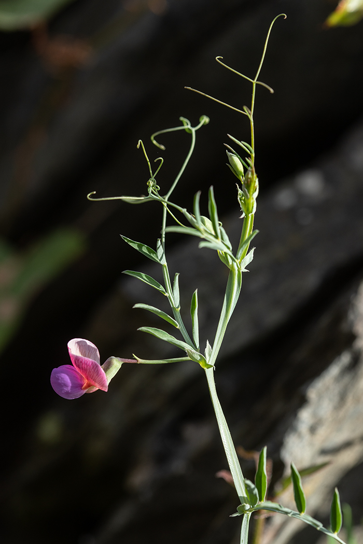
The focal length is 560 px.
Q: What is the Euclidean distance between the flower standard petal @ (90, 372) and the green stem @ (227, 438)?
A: About 40 mm
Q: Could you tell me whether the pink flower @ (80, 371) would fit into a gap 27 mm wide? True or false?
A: True
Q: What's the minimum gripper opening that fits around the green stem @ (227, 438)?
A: About 2 mm
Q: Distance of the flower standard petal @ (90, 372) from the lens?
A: About 151 mm
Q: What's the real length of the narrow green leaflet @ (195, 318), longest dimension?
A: About 17 mm
